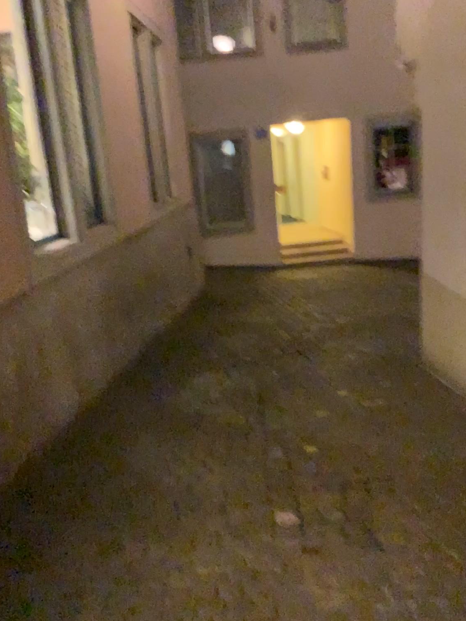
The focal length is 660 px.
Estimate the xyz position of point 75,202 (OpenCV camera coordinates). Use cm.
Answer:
(-117, -80, 494)

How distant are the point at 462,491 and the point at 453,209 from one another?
188 cm

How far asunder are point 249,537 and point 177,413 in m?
1.92

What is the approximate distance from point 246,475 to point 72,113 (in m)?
3.07

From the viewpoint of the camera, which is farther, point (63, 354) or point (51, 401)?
point (63, 354)

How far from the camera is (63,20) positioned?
4.87 metres

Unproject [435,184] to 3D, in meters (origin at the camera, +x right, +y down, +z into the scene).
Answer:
(1.38, -0.86, 4.52)

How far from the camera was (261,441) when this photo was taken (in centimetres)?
384

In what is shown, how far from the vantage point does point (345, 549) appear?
249cm

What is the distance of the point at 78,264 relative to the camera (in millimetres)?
4673

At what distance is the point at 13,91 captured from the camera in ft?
12.9

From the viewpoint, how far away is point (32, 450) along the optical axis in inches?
140

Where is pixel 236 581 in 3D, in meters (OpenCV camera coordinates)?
(0.01, 0.96, 2.34)

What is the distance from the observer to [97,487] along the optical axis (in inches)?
129

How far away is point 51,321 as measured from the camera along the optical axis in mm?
4026

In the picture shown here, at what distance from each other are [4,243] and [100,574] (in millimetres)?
1822

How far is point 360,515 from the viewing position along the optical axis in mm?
2764

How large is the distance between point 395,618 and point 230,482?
134 centimetres

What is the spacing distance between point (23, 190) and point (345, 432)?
7.87ft
